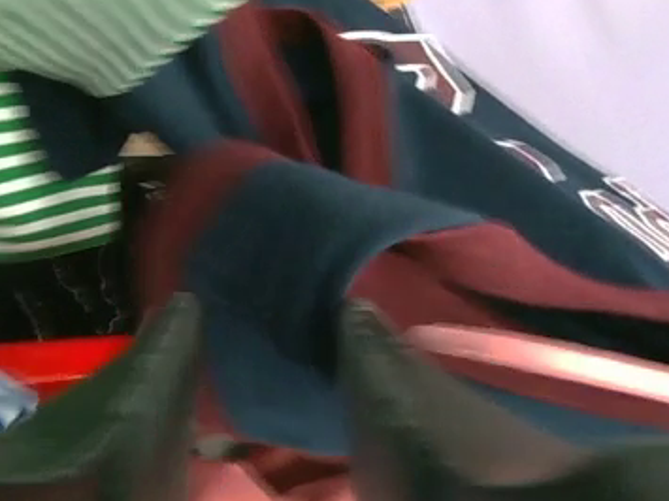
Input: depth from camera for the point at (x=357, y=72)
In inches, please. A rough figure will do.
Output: I'd say 11in.
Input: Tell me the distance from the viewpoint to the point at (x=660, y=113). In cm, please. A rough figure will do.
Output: Maybe 68cm.
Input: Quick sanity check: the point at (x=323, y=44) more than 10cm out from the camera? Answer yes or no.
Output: Yes
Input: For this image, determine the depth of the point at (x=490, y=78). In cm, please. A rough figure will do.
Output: I'd estimate 74cm.
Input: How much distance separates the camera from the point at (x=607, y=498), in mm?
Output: The depth is 43mm.
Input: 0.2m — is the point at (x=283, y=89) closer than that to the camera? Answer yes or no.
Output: No
